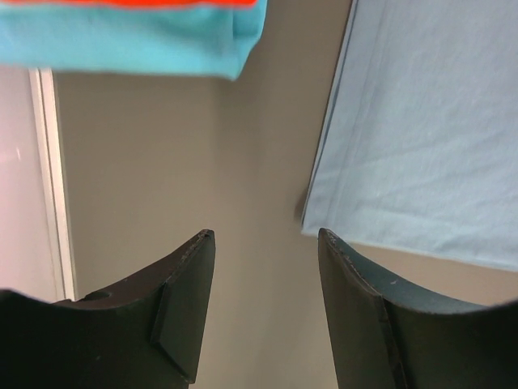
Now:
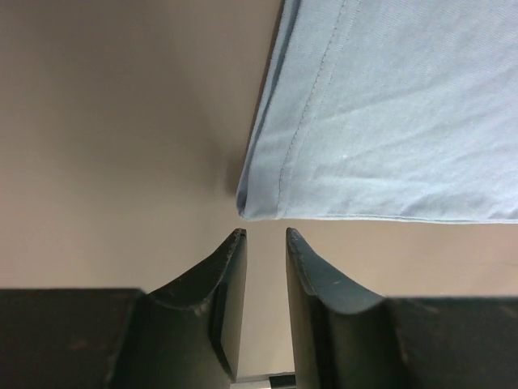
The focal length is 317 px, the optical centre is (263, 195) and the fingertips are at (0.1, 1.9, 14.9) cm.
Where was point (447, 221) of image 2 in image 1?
[485, 264]
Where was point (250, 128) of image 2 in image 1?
[311, 169]
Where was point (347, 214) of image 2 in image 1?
[384, 242]
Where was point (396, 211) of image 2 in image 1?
[430, 246]
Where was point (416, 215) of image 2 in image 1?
[449, 253]
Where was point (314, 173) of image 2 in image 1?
[356, 205]
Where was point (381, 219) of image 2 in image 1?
[416, 252]
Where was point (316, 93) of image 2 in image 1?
[351, 147]
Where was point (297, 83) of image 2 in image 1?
[338, 140]
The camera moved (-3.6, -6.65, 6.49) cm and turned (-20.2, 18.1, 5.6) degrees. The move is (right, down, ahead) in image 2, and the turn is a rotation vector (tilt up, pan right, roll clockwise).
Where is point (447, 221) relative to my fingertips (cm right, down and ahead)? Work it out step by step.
In image 1: (485, 264)
Lens distortion: small
Corrected for the turn = (485, 264) rotated by (20.2, -18.1, -5.6) degrees = (358, 134)
Disparity in x = 358 - 447 = -89 px
Pixels from centre = 358 - 263 = 95 px
Depth = (focal length · move right - pixels from centre · move ahead) / disparity = (317 · (-3.6) - 95 · 6.49) / (-89) = (-1141.2 - 616.55) / (-89) = -1757.75 / (-89) = 19.8 cm
Right of the camera ≈ 11.7 cm
Down from the camera ≈ 1.7 cm
Offset = (right, down, depth) - fingertips = (11.7, 1.7, 19.8) - (0.1, 1.9, 14.9) = (11.6, -0.2, 4.9) cm
Between the fingers? no
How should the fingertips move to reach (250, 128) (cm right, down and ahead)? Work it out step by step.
In image 1: (311, 169)
Lens distortion: small
Corrected for the turn = (311, 169) rotated by (20.2, -18.1, -5.6) degrees = (200, 47)
Disparity in y = 47 - 128 = -81 px
Pixels from centre = 47 - 195 = -148 px
Depth = (focal length · move down - pixels from centre · move ahead) / disparity = (317 · (-6.65) - (-148) · 6.49) / (-81) = (-2108.05 - (-960.52)) / (-81) = -1147.53 / (-81) = 14.2 cm
Right of the camera = (x - centre x) · depth / focal length = (250 - 263) · 14.2 / 317 = -0.6 cm
Down from the camera = (y - centre y) · depth / focal length = (128 - 195) · 14.2 / 317 = -3.0 cm
Offset = (right, down, depth) - fingertips = (-0.6, -3.0, 14.2) - (0.1, 1.9, 14.9) = (-0.7, -4.9, -0.7) cm
Between the fingers? no
